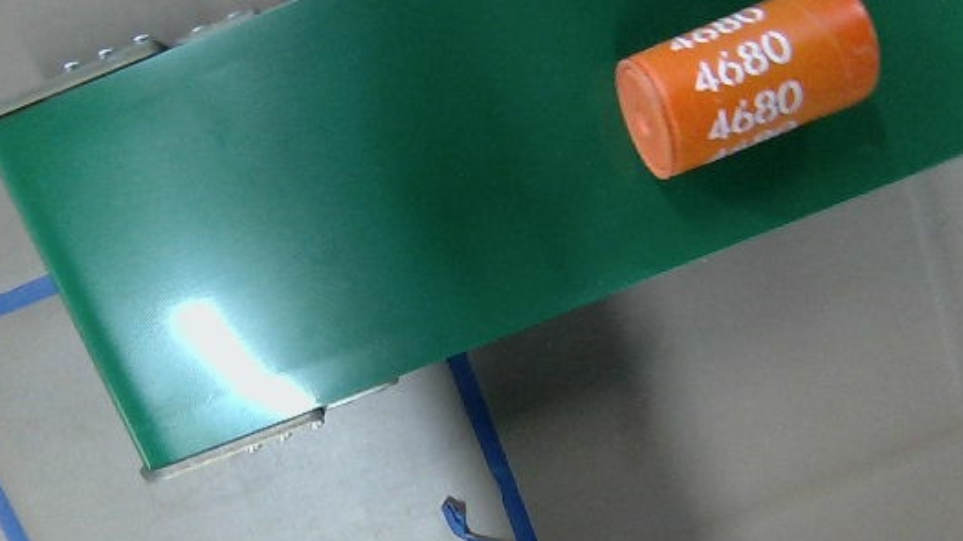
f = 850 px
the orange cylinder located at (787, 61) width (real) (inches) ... 1.8
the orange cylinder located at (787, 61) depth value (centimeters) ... 29.3
